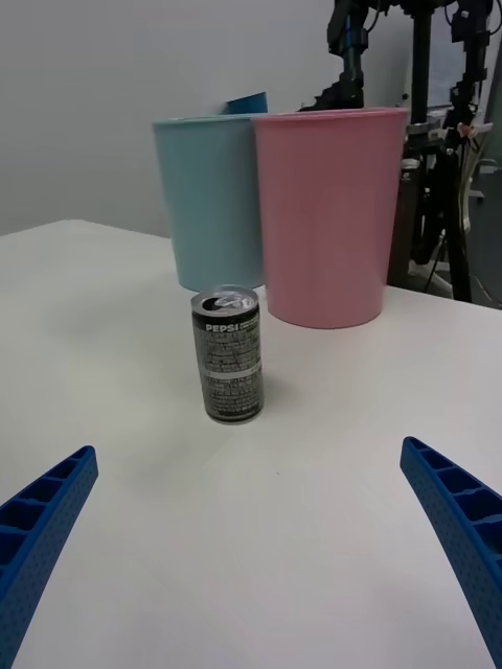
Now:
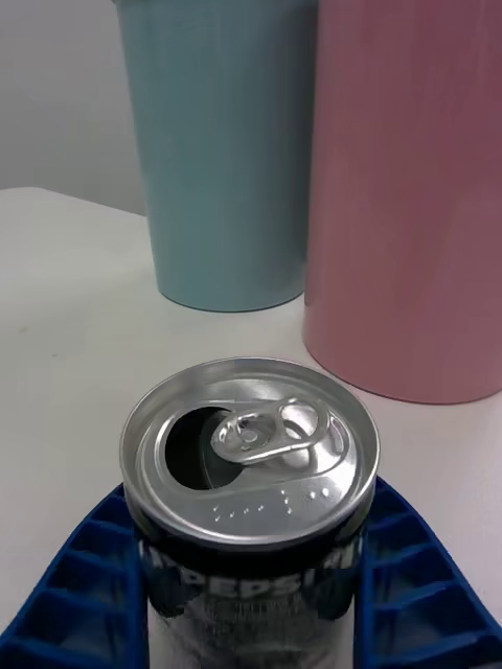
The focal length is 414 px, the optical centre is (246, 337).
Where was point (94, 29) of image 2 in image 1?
[105, 84]
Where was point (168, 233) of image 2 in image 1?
[186, 248]
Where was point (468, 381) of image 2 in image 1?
[348, 314]
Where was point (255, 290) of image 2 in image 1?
[239, 278]
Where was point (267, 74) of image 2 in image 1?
[236, 160]
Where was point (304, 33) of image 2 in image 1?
[255, 138]
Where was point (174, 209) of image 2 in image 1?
[189, 234]
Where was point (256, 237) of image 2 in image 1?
[237, 247]
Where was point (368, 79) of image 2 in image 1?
[278, 174]
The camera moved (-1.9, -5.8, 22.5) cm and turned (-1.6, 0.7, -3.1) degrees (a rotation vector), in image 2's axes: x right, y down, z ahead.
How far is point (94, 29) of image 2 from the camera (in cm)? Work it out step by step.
In image 1: (105, 84)
Lens distortion: too large to triangulate
Estimated depth ≈ 127.0 cm
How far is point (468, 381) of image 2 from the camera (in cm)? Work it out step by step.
In image 1: (348, 314)
Lens distortion: small
With the camera's turn undone = (348, 314) rotated by (1.6, -0.7, 3.1) degrees = (344, 308)
Disparity in x = 344 - 468 = -124 px
Pixels from centre = 344 - 246 = 98 px
Depth = (focal length * move right - pixels from centre * move ahead) / disparity = (414 * (-1.9) - 98 * 22.5) / (-124) = (-786.6 - 2205) / (-124) = -2991.6 / (-124) = 24.1 cm
